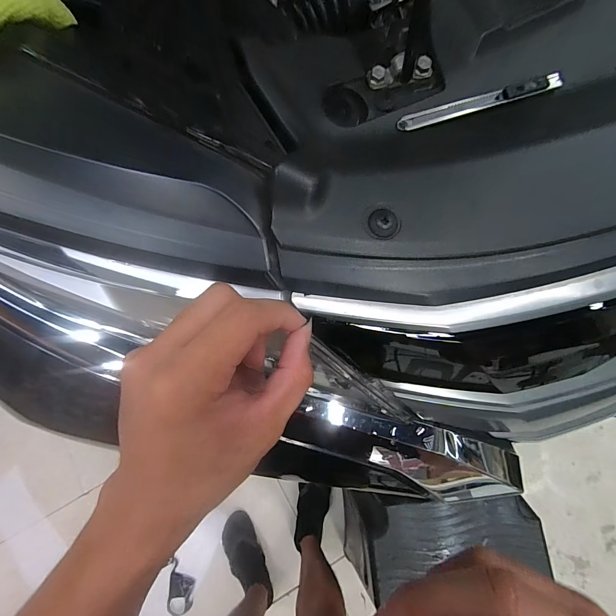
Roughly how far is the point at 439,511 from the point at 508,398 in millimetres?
636

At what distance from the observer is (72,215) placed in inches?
7.60

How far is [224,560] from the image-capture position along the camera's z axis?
106.8 cm

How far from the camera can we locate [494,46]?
249 millimetres

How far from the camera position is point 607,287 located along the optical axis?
206 millimetres

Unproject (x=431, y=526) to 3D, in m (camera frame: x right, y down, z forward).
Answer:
(0.276, 0.490, 0.732)

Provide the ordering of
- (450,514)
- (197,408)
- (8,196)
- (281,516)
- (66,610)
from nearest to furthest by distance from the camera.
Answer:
(197,408) → (66,610) → (8,196) → (450,514) → (281,516)

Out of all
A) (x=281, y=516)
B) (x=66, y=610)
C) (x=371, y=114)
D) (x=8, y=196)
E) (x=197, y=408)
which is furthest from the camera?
(x=281, y=516)

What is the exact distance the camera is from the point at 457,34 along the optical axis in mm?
247

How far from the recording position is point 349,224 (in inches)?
7.49

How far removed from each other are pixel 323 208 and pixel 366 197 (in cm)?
2.6

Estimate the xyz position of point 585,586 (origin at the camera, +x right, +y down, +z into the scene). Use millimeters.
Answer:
(886, 891, 1047)

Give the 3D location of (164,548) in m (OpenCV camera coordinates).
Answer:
(-0.073, 0.122, 0.164)

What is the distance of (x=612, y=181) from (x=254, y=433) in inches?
10.59

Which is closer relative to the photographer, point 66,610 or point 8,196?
point 66,610

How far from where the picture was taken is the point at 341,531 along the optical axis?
103.2 centimetres

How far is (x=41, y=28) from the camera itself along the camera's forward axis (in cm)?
19.1

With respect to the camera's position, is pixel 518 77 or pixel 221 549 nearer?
pixel 518 77

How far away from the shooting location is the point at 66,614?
0.162 meters

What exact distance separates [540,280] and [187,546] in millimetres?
1303

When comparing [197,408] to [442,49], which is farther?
[442,49]

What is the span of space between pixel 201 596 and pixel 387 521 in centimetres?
75.5

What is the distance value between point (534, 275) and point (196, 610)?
1.366m
